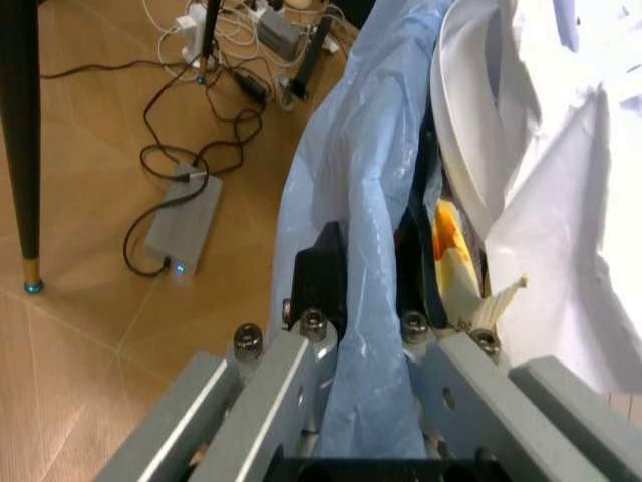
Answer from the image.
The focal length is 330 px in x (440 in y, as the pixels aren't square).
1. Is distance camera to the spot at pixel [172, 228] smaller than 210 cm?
yes
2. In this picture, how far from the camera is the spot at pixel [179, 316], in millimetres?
831 mm
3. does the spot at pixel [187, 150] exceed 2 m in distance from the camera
no
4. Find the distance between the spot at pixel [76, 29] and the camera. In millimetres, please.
1093 mm
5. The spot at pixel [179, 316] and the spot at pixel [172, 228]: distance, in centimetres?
18.6 cm
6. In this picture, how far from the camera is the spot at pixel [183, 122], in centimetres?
110.6 cm
